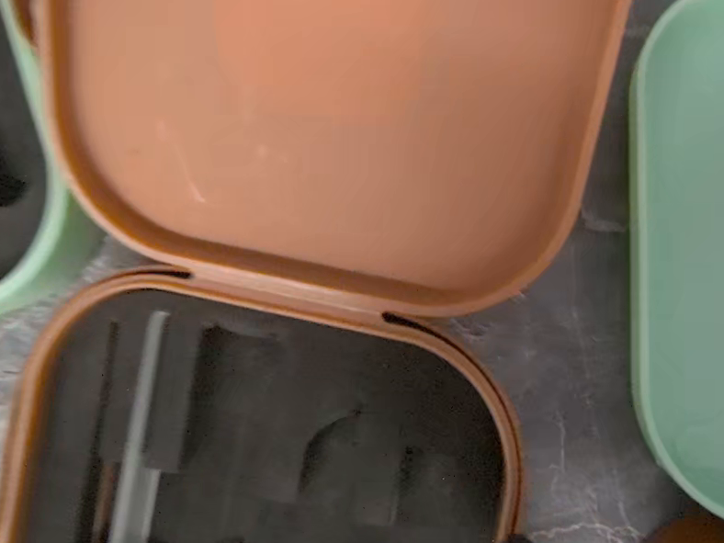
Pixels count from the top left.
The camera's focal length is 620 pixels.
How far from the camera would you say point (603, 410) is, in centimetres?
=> Around 14.1 centimetres.
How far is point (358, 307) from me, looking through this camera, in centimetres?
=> 12.8 centimetres from the camera.
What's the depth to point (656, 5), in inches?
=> Somewhere near 5.5 inches.
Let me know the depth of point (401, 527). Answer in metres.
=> 0.136 metres.
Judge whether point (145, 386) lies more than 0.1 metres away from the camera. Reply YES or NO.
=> YES
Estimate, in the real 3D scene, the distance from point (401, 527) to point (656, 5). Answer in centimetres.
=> My estimate is 12.4 centimetres.
